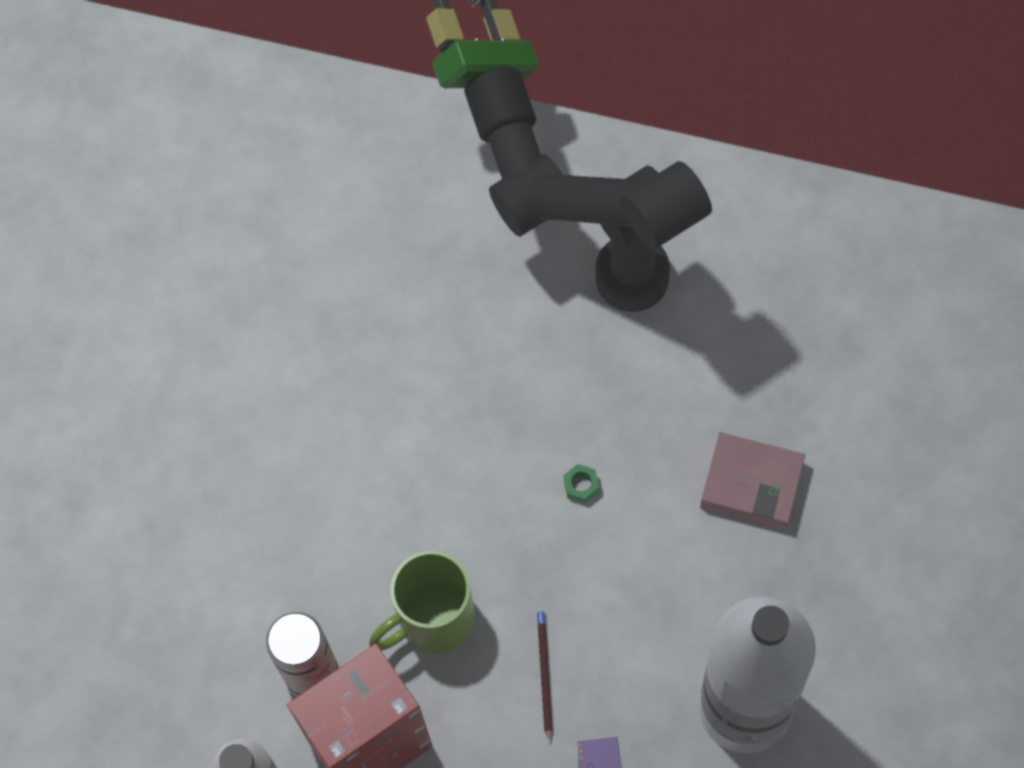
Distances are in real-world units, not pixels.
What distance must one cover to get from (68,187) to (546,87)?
1197mm

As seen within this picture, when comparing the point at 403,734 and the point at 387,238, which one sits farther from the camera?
the point at 387,238

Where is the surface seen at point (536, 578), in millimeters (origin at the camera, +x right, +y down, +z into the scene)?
(24, 189, 2104)

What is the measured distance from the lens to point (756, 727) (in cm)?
192.9

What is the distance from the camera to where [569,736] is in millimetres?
2048

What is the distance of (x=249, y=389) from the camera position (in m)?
2.186

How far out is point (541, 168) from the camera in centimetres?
208.7

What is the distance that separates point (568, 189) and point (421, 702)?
50.7cm

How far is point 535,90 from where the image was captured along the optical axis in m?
3.323

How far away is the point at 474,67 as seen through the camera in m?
2.100

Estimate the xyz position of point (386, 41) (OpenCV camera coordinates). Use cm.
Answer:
(-19.5, -53.2, 336.3)

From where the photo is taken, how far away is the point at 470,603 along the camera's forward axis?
2025 millimetres

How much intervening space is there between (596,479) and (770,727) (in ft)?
1.044

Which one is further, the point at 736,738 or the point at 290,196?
the point at 290,196

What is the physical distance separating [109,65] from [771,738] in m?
1.005

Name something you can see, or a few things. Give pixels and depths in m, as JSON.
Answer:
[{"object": "can", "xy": [300, 651], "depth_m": 1.948}, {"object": "nut", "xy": [575, 474], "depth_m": 2.128}]

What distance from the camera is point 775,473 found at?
2106mm

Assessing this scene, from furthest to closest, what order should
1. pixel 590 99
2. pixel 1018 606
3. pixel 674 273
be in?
pixel 590 99
pixel 674 273
pixel 1018 606
